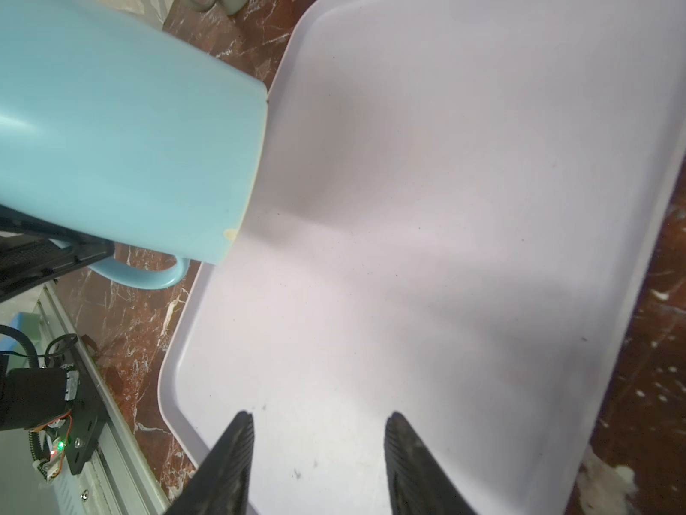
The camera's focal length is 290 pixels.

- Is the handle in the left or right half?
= left
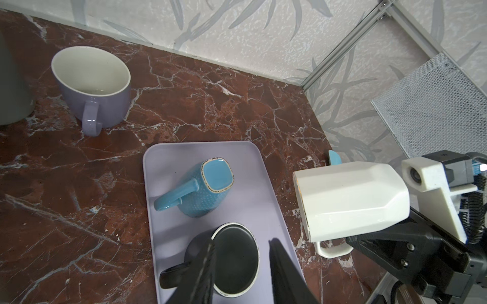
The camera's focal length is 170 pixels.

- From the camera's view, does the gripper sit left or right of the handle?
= right
